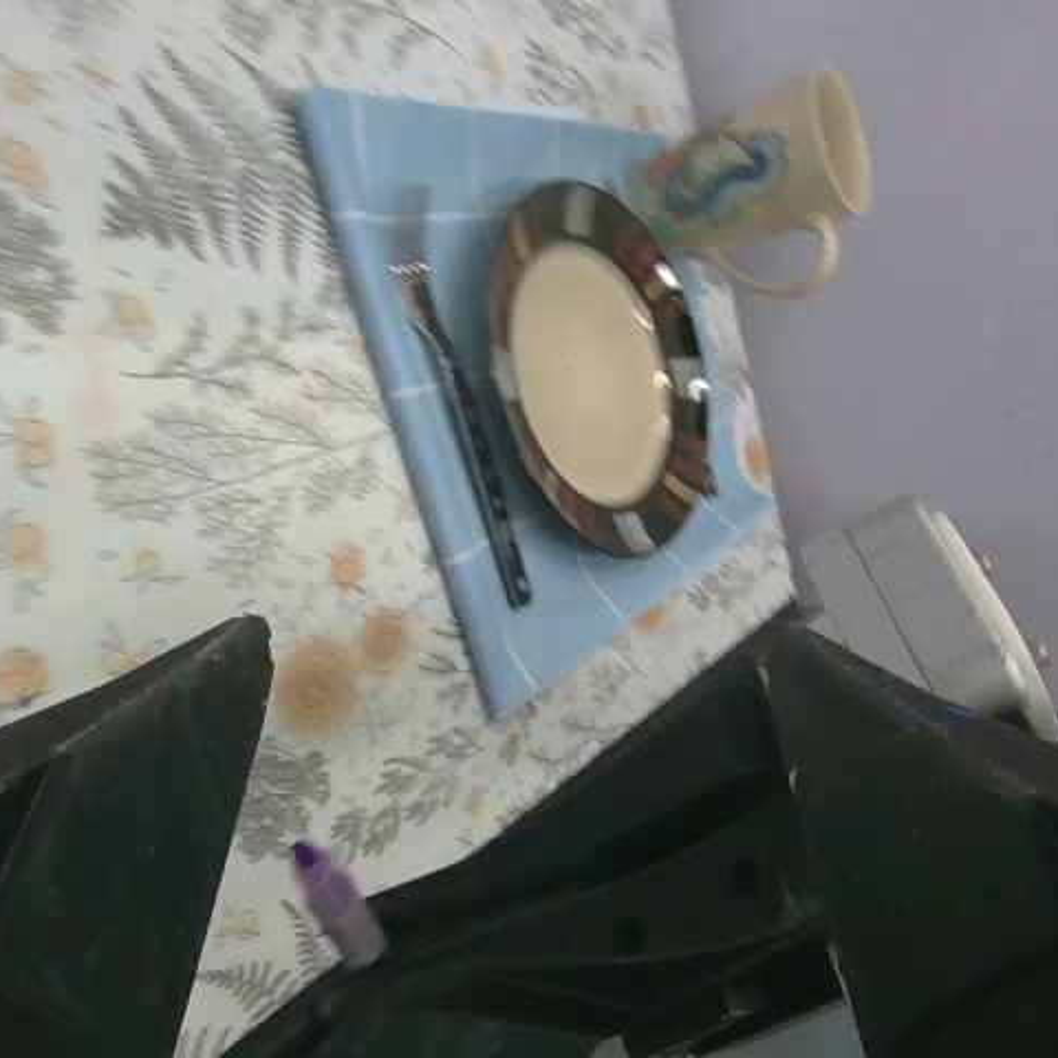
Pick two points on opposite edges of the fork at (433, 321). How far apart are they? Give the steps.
True size ~ 18.5 cm
Opposite edges: (400, 194), (494, 556)
Size in the image = sqrt((494 - 400)**2 + (556 - 194)**2) = 374 px
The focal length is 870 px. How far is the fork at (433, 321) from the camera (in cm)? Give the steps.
Depth = focal length * true size / size in the image = 870 * 18.5 / 374 = 43.0 cm
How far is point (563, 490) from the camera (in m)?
0.468
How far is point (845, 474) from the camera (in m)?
0.742
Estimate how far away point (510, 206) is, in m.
0.490
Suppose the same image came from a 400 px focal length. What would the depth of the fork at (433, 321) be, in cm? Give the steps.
Depth = focal length * true size / size in the image = 400 * 18.5 / 374 = 19.8 cm
